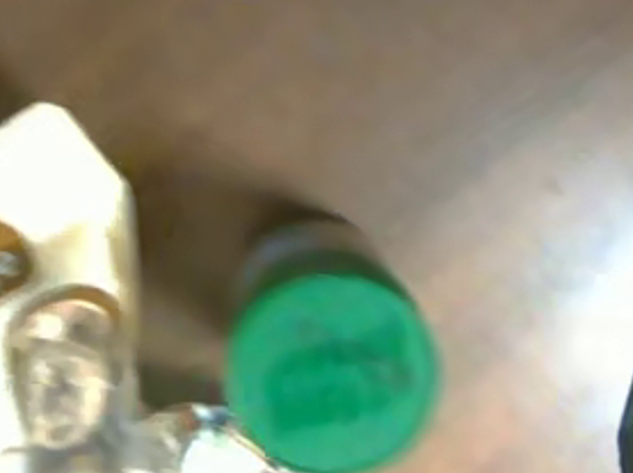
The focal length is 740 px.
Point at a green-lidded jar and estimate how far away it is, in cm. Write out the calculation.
Location: (334, 353)
Opposite edges: (229, 348), (435, 348)
Span in pixels = 435 - 229 = 206 px
Real span ~ 6.3 cm
Depth = focal length * real span / span in pixels = 740 * 6.3 / 206 = 22.6 cm
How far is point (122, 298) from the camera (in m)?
0.282
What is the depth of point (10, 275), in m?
0.279
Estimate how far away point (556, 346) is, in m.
0.310
